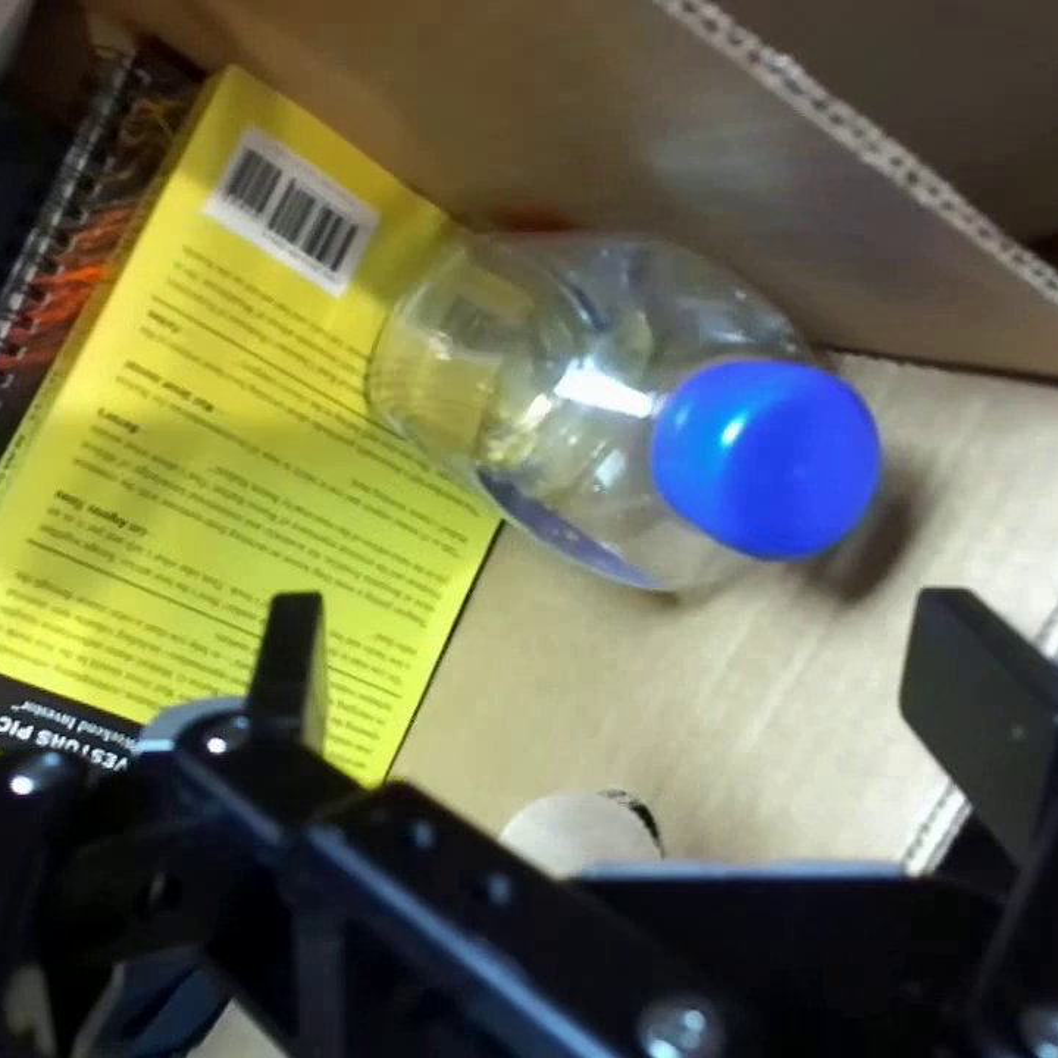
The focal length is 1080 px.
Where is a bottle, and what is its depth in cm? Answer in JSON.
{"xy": [610, 425], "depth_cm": 21.7}
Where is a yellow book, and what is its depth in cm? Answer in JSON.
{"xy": [210, 484], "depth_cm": 31.3}
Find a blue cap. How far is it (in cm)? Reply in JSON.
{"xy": [767, 459], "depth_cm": 17.8}
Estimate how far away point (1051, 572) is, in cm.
17.5
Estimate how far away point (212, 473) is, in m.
0.313
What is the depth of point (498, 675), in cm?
31.2
